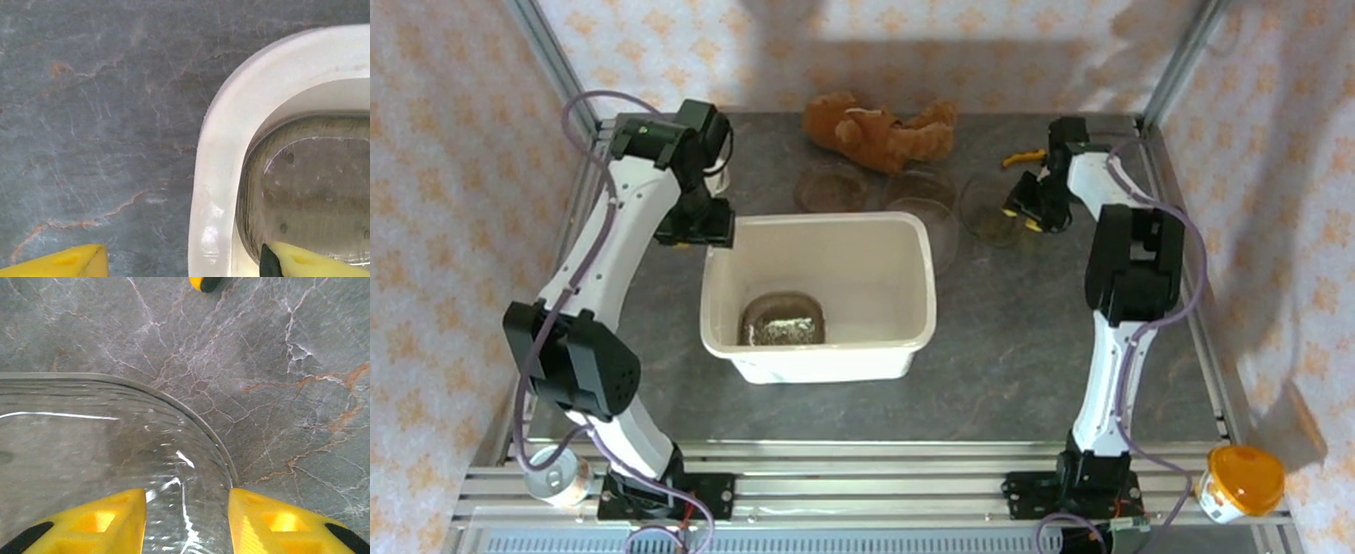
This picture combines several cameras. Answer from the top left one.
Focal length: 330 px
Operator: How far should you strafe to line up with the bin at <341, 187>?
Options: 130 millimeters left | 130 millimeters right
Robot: 130 millimeters right
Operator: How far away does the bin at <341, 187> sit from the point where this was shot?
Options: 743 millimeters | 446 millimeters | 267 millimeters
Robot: 267 millimeters
